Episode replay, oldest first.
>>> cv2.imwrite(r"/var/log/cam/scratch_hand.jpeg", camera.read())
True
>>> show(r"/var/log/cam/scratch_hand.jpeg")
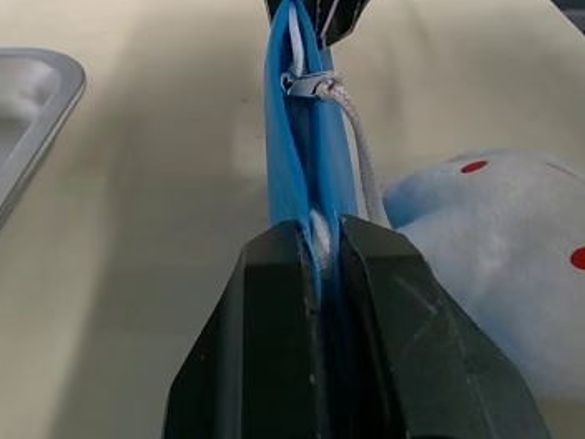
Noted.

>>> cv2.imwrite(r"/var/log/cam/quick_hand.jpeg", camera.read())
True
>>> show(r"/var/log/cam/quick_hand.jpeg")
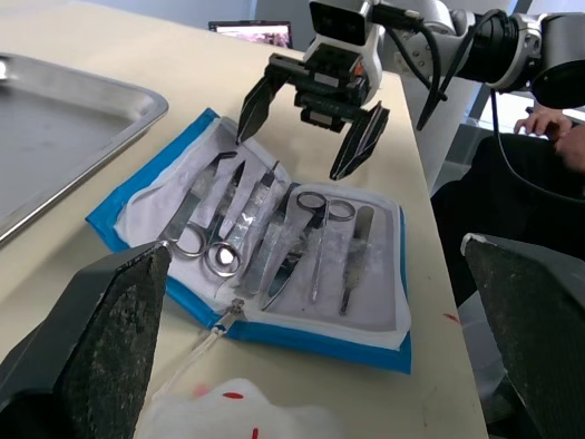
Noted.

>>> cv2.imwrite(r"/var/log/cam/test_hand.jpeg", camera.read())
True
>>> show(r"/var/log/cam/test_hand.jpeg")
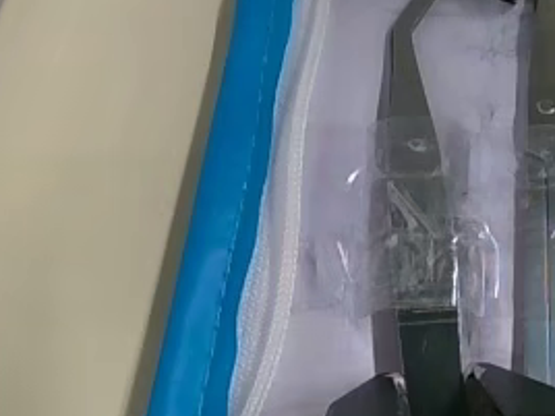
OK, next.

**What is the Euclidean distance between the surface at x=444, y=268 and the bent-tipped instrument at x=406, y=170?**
about 0.7 inches

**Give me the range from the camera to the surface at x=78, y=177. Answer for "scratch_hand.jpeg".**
about 10.0 inches

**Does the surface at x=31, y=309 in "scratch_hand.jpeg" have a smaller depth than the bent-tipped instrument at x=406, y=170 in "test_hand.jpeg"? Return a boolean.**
false

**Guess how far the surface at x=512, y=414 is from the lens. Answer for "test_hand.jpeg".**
about 3.0 inches

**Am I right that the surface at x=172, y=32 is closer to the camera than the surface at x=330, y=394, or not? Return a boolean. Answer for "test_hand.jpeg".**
false

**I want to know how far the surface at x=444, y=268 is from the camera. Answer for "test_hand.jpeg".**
about 4.3 inches

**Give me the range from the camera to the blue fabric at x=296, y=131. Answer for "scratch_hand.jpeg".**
about 4.5 inches

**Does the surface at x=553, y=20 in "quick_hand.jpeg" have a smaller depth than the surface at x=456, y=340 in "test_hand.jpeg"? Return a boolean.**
false

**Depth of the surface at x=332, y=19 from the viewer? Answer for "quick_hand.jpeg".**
about 11.6 inches

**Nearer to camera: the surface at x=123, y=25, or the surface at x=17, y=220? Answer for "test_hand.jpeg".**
the surface at x=17, y=220

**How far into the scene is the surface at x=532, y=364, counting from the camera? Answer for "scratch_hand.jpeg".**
about 5.8 inches

